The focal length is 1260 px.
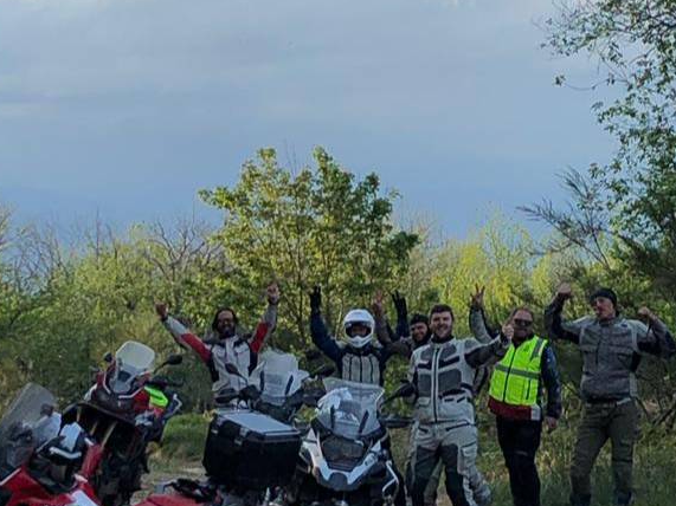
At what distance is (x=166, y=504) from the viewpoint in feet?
20.7

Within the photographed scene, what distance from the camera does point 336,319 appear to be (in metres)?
26.0

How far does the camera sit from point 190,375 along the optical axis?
98.7ft

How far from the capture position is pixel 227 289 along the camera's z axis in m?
26.0

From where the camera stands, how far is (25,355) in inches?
1274

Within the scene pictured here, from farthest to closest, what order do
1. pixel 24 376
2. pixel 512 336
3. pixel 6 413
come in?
pixel 24 376, pixel 512 336, pixel 6 413

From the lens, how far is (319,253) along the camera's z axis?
26.0 m

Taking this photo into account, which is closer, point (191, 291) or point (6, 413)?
point (6, 413)

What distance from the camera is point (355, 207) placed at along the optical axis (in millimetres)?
26192

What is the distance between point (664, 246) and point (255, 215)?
16.2 metres

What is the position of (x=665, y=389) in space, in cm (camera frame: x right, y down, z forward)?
(402, 168, 1540)

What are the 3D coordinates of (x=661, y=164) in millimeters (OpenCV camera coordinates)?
(3986, -1085, 15585)

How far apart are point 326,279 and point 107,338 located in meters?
13.1

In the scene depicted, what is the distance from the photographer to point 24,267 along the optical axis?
1848 inches

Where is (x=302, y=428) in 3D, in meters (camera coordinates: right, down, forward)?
(-0.27, 1.34, 9.54)

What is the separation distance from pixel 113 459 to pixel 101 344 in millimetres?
26800

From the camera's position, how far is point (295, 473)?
335 inches

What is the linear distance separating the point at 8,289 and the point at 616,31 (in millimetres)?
22721

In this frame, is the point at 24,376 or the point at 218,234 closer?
the point at 218,234

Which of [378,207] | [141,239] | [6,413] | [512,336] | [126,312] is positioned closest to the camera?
[6,413]

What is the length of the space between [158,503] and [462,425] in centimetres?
432

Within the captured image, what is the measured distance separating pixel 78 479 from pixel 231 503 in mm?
1128

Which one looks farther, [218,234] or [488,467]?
[218,234]
